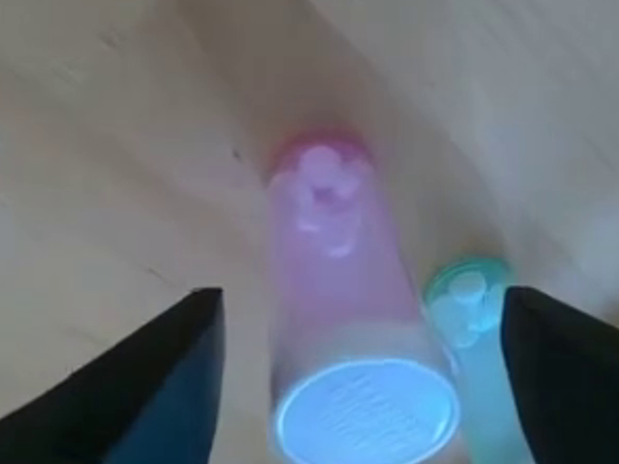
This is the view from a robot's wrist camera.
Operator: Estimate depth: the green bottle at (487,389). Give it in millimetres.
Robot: 143 mm
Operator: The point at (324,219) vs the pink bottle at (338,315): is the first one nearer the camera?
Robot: No
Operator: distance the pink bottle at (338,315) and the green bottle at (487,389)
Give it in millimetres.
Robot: 55 mm
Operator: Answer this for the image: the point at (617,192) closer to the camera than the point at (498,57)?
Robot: No
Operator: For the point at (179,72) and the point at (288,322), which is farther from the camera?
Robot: The point at (179,72)
